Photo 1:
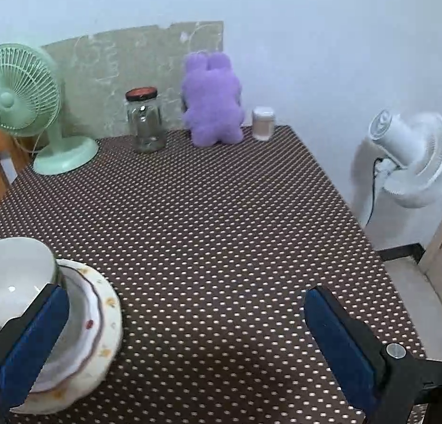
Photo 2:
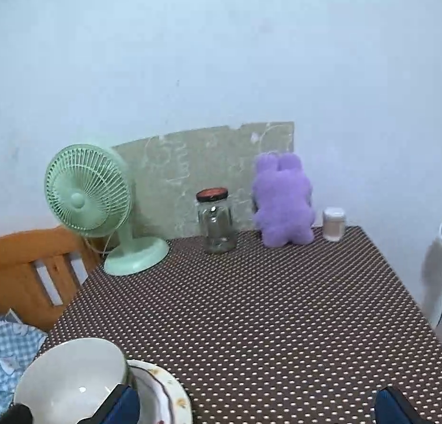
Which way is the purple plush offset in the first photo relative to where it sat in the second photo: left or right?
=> left
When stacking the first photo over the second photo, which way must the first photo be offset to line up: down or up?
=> down
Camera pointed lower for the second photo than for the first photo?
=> no
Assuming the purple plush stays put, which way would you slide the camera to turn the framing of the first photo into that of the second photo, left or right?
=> left
